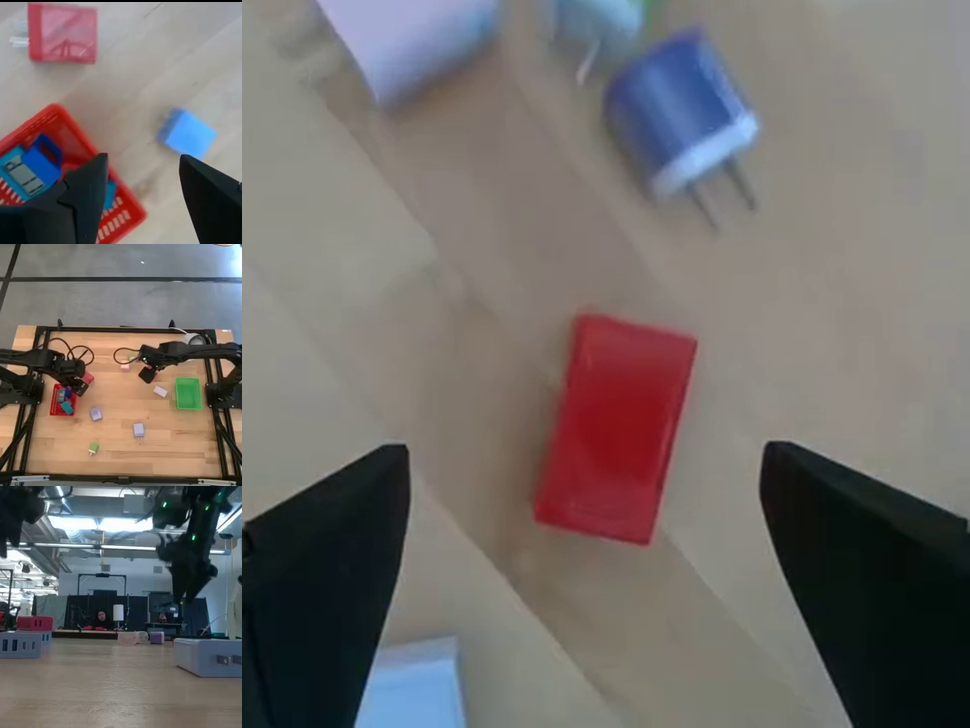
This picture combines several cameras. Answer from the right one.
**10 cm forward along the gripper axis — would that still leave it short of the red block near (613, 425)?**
no

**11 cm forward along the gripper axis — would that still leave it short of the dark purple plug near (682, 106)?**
no

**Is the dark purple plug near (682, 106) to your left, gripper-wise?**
no

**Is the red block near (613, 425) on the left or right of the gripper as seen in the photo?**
right

